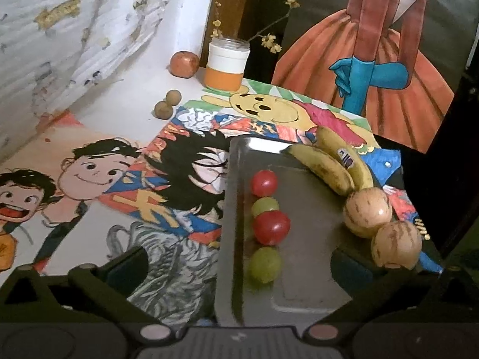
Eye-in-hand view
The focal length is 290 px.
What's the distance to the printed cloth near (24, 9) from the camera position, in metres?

0.168 m

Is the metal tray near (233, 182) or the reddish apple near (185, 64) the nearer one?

The metal tray

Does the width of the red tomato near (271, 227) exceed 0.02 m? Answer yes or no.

Yes

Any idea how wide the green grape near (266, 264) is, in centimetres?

2.4 cm

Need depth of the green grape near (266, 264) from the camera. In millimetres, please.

208 mm

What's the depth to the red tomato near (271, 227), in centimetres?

23.7 cm

